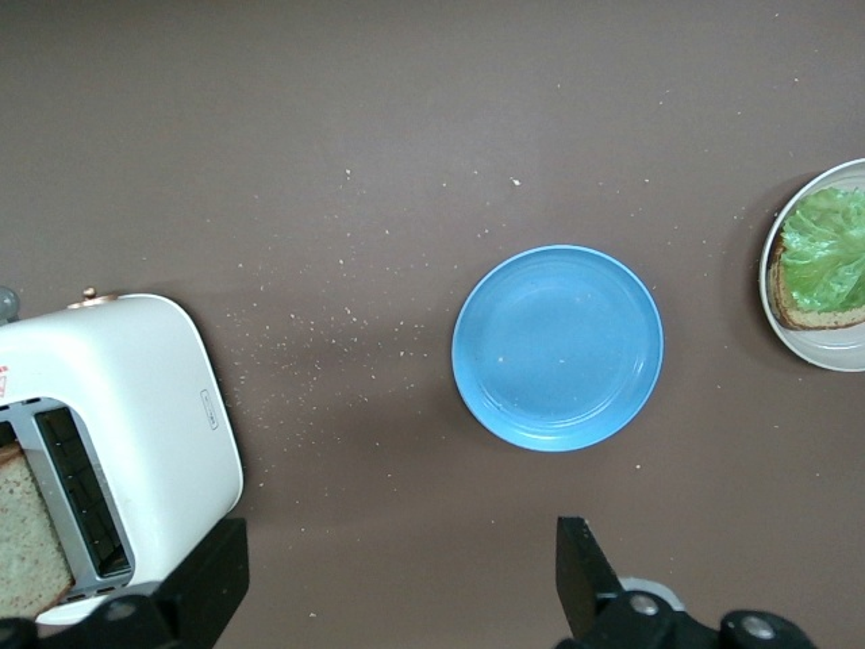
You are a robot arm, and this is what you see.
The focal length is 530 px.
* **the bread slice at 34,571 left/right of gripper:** left
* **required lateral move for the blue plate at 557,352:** right
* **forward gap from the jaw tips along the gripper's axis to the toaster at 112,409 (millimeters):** 190
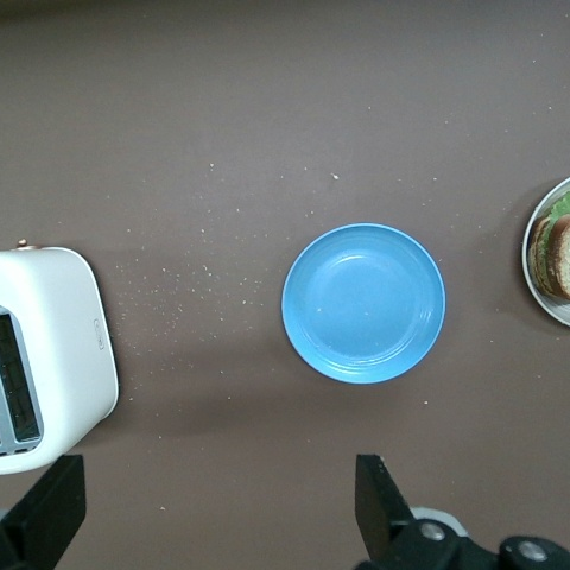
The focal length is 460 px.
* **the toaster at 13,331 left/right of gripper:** left
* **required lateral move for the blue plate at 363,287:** right
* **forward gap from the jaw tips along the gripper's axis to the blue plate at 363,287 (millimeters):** 416
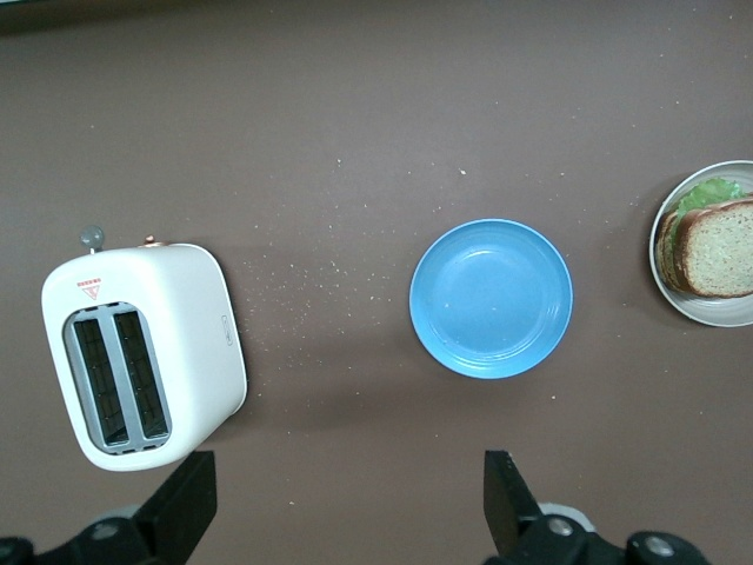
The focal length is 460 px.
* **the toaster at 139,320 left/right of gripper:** left
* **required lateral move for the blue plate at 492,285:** right
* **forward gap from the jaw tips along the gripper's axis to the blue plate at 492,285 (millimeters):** 413
